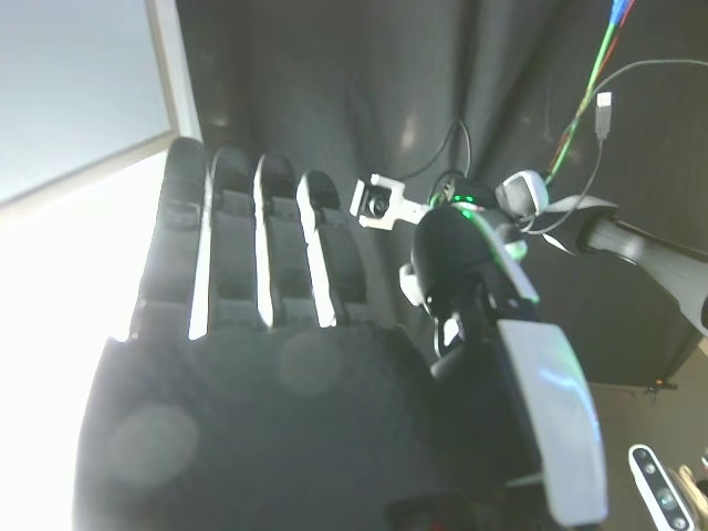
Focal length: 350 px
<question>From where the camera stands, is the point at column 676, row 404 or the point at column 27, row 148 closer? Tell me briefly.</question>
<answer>The point at column 27, row 148, it seems.</answer>
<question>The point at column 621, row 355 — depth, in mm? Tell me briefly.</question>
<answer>Roughly 1033 mm from the viewpoint.</answer>
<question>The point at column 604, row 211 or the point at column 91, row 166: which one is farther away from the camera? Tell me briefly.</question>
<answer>It would be the point at column 604, row 211.</answer>
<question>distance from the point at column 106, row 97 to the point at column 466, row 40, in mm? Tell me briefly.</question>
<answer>It comes to 669 mm.</answer>
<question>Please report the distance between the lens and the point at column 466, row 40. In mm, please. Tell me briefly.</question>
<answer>Roughly 662 mm.</answer>
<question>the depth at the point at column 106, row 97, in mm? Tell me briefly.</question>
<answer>Estimated at 240 mm.</answer>
